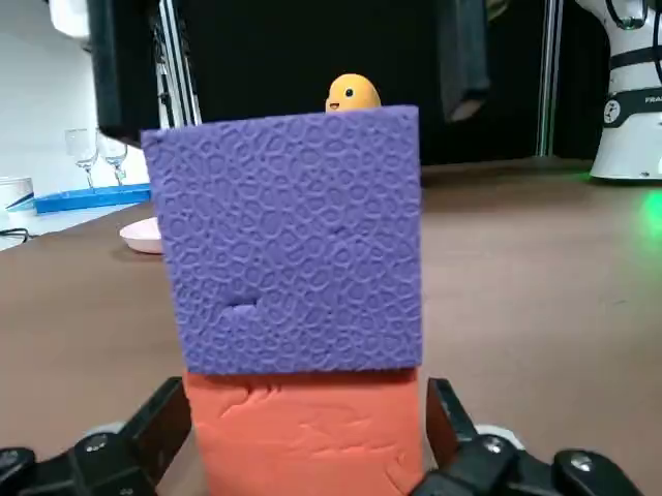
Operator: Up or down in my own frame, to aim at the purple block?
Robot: Up.
